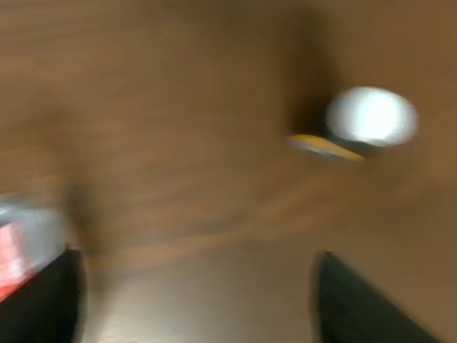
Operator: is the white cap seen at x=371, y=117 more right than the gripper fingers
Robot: Yes
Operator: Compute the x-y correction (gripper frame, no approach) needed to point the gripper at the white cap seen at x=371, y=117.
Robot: Right: 97 mm, then down: 22 mm
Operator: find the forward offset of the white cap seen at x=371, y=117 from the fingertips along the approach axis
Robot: 149 mm
